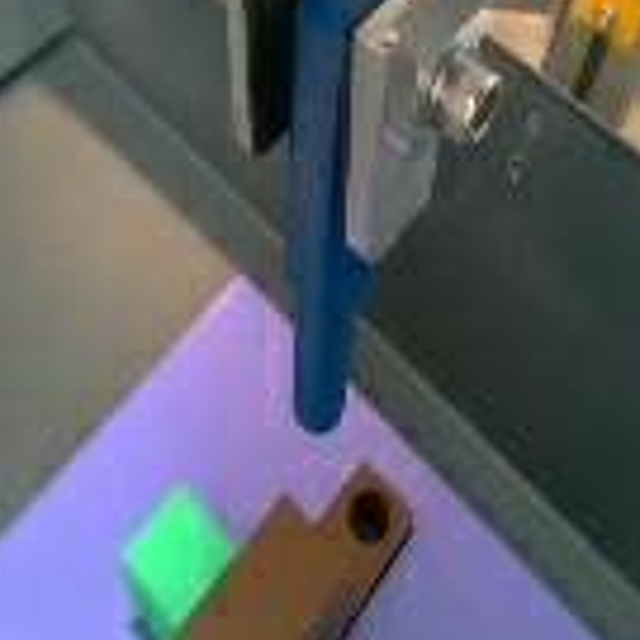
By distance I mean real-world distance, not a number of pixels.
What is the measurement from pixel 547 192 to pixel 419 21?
0.253m

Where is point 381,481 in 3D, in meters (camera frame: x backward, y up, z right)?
(-0.337, -0.055, 0.028)

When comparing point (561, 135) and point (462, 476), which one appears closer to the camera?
point (561, 135)

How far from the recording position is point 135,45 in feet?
1.613

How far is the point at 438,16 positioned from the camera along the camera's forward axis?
117 millimetres

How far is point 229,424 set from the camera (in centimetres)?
35.2

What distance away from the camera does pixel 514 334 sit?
15.34 inches

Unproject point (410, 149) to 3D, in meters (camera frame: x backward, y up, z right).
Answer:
(-0.126, 0.022, 0.015)

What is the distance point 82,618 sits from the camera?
12.05 inches

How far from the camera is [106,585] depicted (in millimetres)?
313

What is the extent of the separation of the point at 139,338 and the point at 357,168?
1.035 feet

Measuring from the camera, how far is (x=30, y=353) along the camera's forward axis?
16.44 inches

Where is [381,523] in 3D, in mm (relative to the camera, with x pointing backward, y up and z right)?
(-336, -69, 28)

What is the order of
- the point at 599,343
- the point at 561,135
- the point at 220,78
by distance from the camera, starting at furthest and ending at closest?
1. the point at 220,78
2. the point at 599,343
3. the point at 561,135

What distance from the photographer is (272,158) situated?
446mm

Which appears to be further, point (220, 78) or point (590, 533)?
point (220, 78)

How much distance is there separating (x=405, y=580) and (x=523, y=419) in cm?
11.3

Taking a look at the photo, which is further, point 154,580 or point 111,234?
point 111,234

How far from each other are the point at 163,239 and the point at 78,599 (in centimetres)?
19.8

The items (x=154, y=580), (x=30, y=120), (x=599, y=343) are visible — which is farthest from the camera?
(x=30, y=120)

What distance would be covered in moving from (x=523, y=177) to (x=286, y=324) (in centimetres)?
12.8

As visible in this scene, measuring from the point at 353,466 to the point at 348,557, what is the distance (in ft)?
0.124

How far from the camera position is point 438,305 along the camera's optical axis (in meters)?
0.413
